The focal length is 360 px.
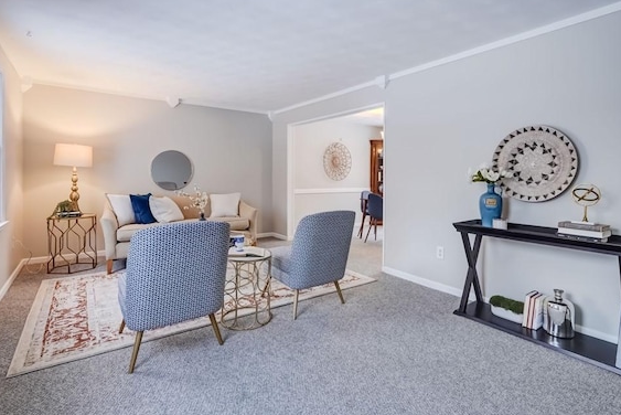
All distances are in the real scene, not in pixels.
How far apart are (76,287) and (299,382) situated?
2.80m

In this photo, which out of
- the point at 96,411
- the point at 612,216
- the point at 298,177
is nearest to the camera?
the point at 96,411

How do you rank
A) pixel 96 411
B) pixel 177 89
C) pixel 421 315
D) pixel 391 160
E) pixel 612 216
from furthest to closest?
pixel 177 89 → pixel 391 160 → pixel 421 315 → pixel 612 216 → pixel 96 411

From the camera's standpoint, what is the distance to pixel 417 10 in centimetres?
245

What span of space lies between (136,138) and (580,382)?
17.7 ft

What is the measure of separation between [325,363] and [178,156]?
4234 millimetres

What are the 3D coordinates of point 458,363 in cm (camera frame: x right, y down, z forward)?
(90, 95, 218)

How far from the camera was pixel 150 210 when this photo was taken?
15.4 ft

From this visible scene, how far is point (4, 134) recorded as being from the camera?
3507 mm

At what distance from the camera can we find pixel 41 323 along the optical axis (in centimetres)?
279

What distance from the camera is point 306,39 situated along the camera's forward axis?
117 inches

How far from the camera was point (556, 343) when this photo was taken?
235 cm

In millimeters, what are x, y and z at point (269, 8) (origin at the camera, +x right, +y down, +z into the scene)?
(-272, -1347, 2449)

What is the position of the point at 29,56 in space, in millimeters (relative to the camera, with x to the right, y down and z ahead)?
(-2715, -1459, 3602)

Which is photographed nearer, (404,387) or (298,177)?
(404,387)

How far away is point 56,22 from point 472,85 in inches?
133

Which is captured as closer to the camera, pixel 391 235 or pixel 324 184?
pixel 391 235

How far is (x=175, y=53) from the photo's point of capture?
336 centimetres

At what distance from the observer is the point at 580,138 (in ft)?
8.23

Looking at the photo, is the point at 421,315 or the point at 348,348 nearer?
the point at 348,348

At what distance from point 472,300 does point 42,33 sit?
4257 mm

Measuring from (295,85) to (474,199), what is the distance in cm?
255

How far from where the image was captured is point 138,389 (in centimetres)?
196
